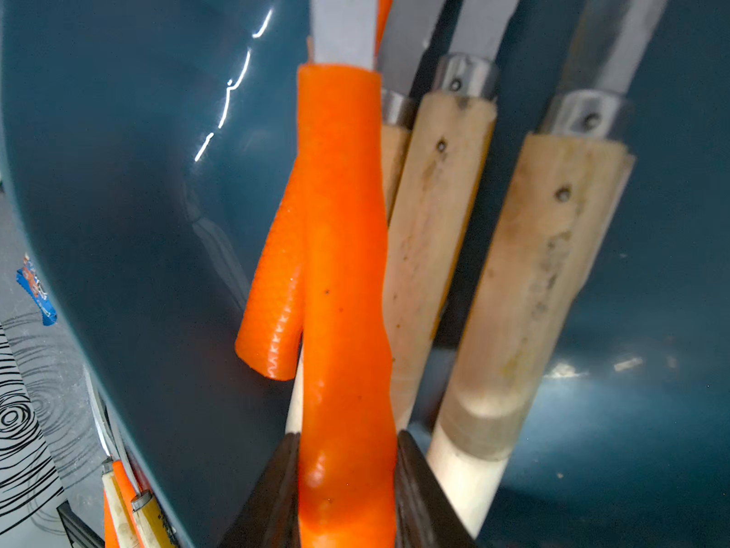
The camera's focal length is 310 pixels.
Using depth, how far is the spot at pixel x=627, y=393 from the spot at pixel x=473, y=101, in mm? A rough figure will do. 89 mm
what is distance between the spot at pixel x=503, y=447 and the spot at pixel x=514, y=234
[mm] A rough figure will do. 58 mm
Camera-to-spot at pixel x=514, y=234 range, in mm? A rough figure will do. 75 mm
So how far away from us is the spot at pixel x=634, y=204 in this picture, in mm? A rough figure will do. 82 mm
